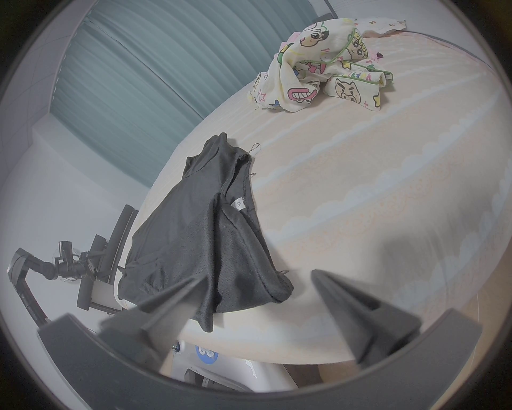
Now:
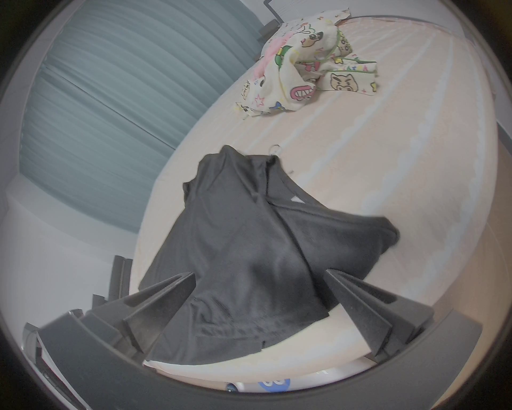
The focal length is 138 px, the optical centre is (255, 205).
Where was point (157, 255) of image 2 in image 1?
[153, 213]
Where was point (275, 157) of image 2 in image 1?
[248, 156]
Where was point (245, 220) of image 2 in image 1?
[207, 205]
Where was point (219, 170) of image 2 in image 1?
[213, 154]
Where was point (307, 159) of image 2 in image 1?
[271, 166]
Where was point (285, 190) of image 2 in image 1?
[240, 189]
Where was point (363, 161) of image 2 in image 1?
[312, 183]
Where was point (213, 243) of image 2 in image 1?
[185, 216]
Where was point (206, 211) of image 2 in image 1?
[192, 188]
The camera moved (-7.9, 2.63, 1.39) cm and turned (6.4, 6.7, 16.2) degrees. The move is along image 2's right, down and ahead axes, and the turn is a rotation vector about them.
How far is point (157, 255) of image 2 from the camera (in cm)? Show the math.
In image 1: (153, 213)
Lens distortion: too large to triangulate
Estimated depth ≈ 34.6 cm
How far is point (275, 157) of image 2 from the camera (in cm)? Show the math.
In image 1: (248, 156)
Lens distortion: small
Corrected for the turn = (248, 156) rotated by (-6.4, -6.7, -16.2) degrees = (221, 178)
Shift in x = 221 - 275 = -54 px
Pixels from centre = 221 - 255 = -34 px
Depth = (focal length × move right - pixels from centre × move ahead) / shift = (138 × (-7.9) - (-34) × 1.39) / (-54) = (-1090.2 - (-47.26)) / (-54) = -1042.94 / (-54) = 19.3 cm
